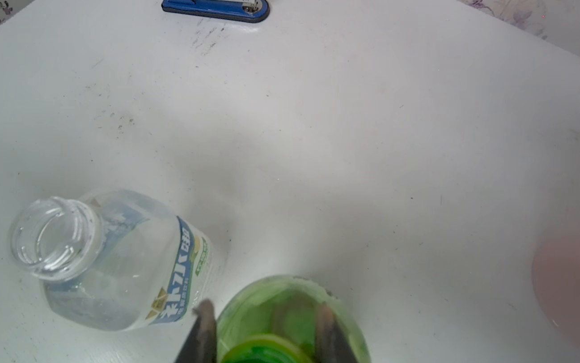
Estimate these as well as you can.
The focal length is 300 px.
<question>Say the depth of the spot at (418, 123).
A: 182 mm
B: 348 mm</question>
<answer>B</answer>
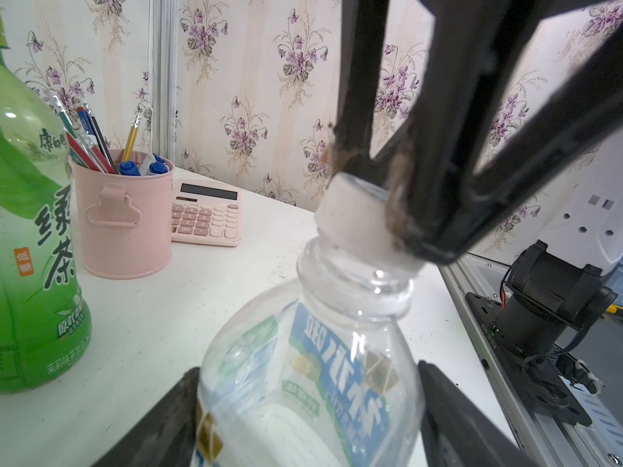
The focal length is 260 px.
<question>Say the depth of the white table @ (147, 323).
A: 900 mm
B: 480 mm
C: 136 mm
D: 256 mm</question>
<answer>D</answer>
